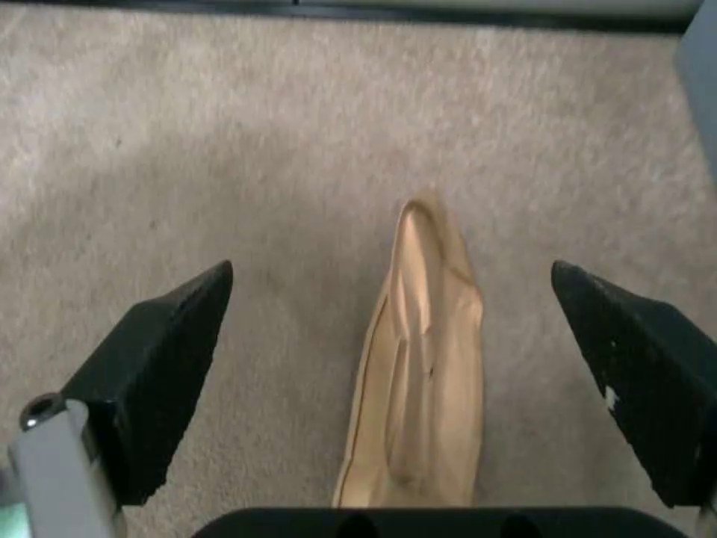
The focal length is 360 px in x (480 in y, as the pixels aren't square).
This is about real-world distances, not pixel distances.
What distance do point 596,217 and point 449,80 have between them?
172 millimetres

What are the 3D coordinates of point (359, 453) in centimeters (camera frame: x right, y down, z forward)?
(0.0, 8.5, 22.1)

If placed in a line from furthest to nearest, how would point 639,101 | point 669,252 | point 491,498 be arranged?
point 639,101, point 669,252, point 491,498

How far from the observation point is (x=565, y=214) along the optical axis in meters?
0.300

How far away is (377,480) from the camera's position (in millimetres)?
204

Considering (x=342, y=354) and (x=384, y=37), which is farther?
(x=384, y=37)

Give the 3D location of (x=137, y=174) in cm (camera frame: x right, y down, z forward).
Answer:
(-21.4, -6.6, 34.8)

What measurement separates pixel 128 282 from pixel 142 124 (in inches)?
5.80

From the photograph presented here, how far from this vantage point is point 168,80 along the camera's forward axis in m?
0.402

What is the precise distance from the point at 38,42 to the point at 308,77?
35.5cm

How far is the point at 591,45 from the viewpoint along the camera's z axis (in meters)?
0.384

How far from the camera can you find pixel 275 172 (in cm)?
33.8

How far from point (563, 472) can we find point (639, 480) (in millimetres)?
45

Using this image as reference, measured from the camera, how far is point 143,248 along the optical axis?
1.026ft

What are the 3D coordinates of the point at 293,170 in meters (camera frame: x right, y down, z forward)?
(-0.061, -0.067, 0.338)

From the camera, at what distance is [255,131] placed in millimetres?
361

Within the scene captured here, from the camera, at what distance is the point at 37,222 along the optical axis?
1.090ft

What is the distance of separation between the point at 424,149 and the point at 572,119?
144 millimetres

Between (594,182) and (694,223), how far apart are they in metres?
0.076

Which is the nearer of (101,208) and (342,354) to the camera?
(342,354)

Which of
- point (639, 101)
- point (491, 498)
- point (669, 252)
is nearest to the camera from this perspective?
point (491, 498)

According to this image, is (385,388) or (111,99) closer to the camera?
(385,388)

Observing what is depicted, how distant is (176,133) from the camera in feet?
1.206
